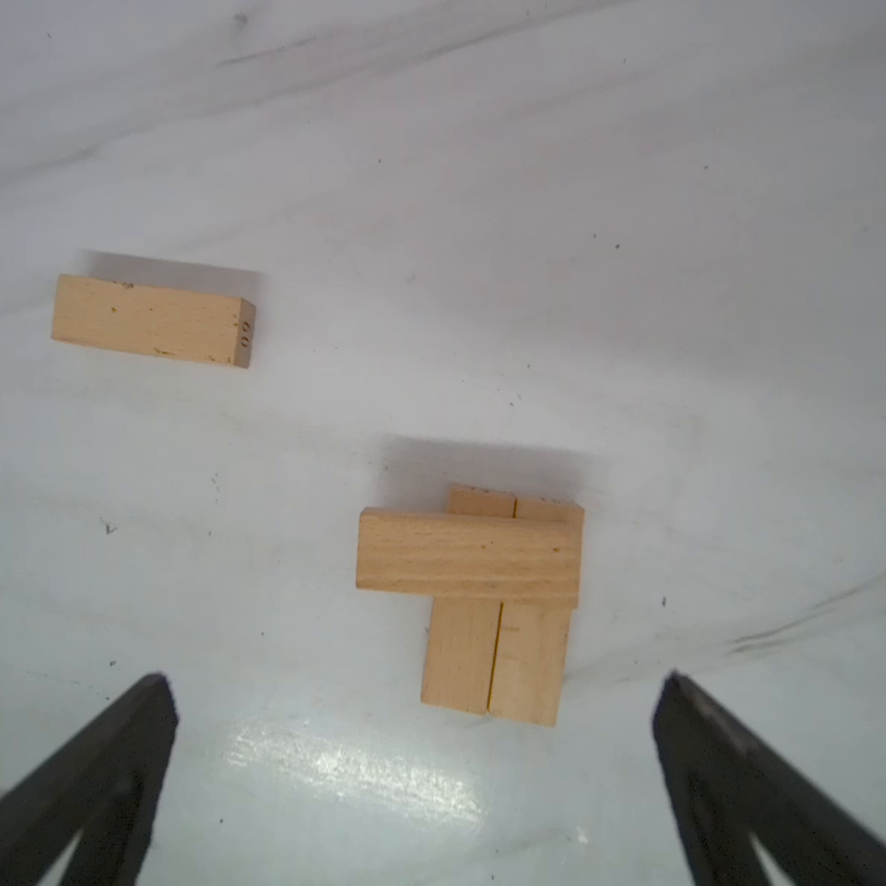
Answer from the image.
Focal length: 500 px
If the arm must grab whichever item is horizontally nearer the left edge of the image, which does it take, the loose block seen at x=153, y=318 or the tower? The loose block.
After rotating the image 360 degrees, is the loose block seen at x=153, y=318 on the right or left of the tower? Left.
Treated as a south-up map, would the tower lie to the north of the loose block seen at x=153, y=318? Yes.
